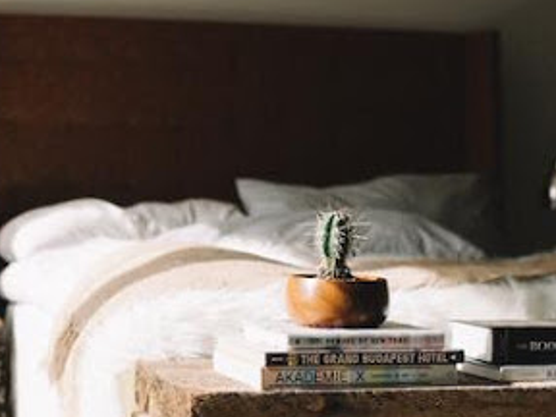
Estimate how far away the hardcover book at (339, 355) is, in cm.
193.7
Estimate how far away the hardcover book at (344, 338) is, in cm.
193.8
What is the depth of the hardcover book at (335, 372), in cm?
193.3
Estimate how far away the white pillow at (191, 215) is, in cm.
417.6
